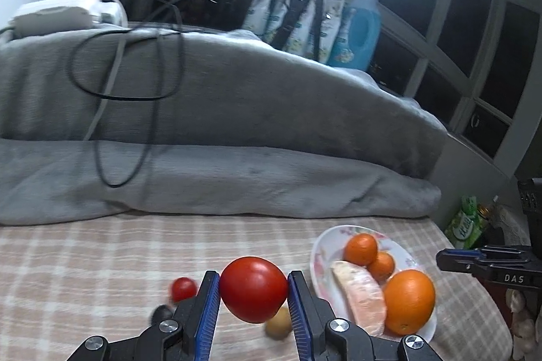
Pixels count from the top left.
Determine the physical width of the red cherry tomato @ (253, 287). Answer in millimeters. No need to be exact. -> 31 millimetres
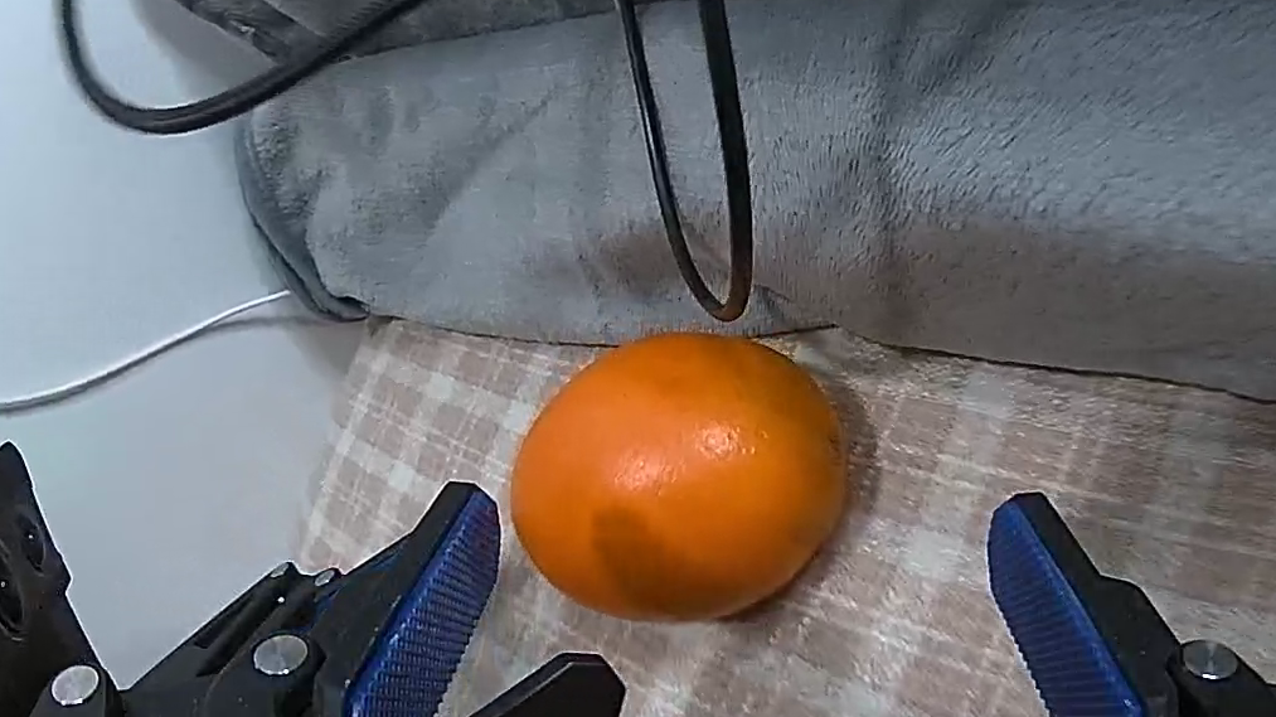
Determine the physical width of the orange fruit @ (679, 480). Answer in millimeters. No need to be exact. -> 73 millimetres
